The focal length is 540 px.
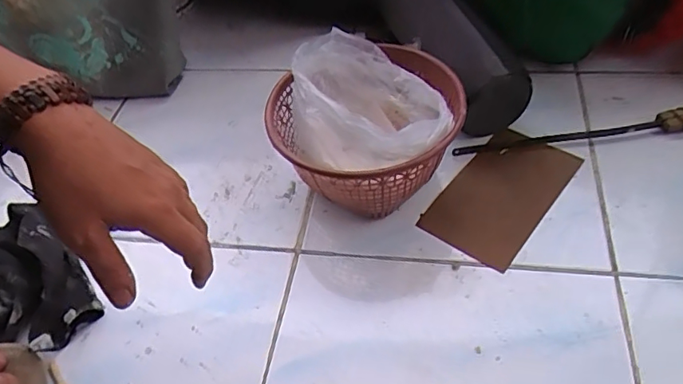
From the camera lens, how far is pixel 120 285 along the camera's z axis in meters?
0.339

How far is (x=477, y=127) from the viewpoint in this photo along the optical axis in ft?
2.141

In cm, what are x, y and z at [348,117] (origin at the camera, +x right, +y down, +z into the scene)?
(0.6, -6.8, 48.9)

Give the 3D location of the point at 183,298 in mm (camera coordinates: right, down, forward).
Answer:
(-155, 105, 530)

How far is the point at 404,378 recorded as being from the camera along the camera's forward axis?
45.9 cm

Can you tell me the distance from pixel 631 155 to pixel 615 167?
32 mm

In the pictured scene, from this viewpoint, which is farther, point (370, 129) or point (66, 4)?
point (66, 4)

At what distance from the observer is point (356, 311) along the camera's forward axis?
506 mm

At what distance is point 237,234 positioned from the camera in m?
0.576

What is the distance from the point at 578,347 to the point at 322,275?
0.784ft

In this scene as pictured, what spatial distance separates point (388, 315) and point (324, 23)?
0.507 metres

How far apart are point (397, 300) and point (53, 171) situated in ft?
1.046

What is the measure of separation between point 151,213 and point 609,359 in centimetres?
38.3

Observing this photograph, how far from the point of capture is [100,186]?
0.310 m

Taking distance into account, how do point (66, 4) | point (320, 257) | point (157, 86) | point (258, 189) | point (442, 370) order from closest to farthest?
point (442, 370) → point (320, 257) → point (258, 189) → point (66, 4) → point (157, 86)

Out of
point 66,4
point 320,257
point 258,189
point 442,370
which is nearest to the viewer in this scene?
point 442,370

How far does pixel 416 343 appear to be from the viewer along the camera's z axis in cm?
47.9

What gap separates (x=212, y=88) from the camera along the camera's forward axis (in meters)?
0.793

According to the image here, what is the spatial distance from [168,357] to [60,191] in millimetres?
237

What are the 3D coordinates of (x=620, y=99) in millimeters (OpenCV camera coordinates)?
(352, -117, 679)

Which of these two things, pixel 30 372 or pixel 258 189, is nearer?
pixel 30 372

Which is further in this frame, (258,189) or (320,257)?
(258,189)

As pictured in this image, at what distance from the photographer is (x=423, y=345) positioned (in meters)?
0.476
